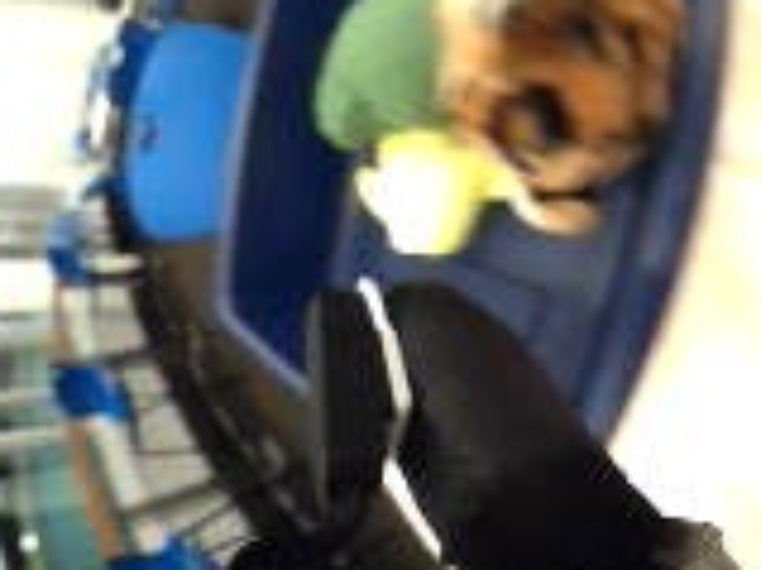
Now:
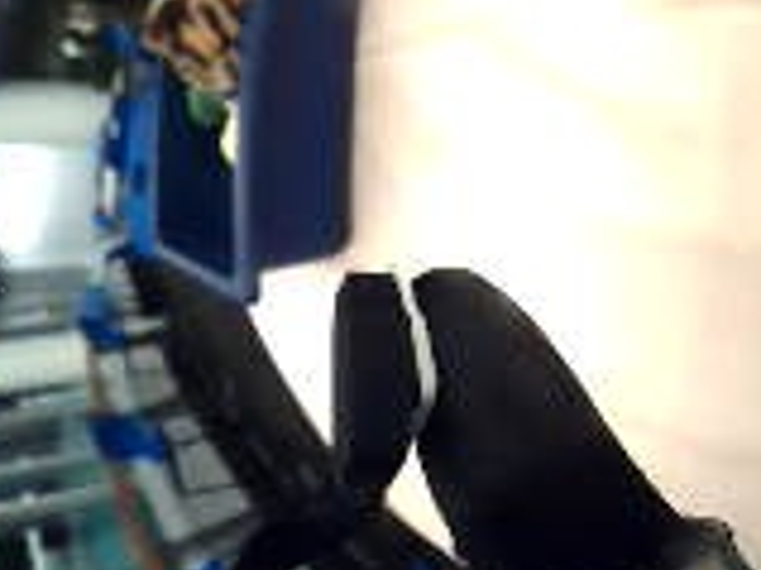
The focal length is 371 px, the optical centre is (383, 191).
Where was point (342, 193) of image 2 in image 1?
[614, 350]
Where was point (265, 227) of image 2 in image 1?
moved
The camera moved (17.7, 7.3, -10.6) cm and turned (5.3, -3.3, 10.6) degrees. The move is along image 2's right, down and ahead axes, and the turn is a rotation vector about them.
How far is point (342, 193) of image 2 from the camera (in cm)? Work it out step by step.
Same point in image 1: (614, 350)
Lens distortion: too large to triangulate
Depth ≈ 25.9 cm
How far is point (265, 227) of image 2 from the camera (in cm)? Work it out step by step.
Same point in image 1: it moved, so can't triangulate
Depth ≈ 22.3 cm
